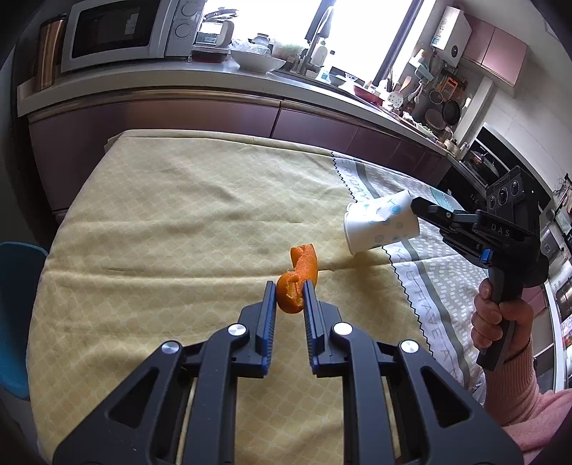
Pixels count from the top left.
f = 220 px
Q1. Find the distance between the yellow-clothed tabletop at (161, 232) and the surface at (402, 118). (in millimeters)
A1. 1311 mm

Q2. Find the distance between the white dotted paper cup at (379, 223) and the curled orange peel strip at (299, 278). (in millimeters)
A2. 119 mm

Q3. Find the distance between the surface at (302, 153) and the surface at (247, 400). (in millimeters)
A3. 356 mm

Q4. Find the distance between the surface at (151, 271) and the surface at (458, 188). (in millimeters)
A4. 1727 mm

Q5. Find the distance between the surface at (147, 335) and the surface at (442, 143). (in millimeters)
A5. 1791 mm

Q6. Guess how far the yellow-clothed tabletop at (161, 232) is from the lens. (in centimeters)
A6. 17 cm

